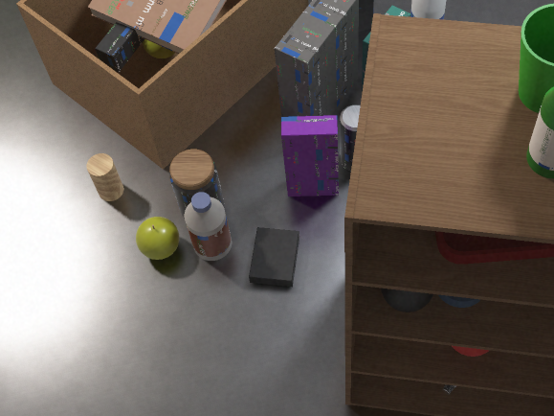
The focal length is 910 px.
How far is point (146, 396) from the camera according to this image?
141.9cm

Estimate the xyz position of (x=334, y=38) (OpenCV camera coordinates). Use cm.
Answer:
(9.5, -27.8, 149.7)

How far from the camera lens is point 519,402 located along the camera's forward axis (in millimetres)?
1366

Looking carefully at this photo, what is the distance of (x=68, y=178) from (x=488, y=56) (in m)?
0.90

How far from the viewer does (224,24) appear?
1508mm

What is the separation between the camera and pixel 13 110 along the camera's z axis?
1.71 meters

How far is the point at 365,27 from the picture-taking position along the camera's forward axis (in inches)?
68.80

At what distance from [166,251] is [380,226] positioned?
54.8 centimetres

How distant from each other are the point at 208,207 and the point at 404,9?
2.088 feet

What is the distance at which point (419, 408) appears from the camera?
137.1cm

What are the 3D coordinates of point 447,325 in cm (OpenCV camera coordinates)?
(21.2, 14.6, 112.8)

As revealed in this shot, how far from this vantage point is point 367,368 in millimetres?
1258

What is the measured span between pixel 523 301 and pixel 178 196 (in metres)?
0.68

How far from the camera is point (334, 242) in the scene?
153.0cm

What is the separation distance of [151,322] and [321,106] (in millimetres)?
473

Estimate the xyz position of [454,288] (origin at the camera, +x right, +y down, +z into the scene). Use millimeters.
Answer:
(196, 88, 996)

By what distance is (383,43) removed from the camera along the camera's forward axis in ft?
3.25
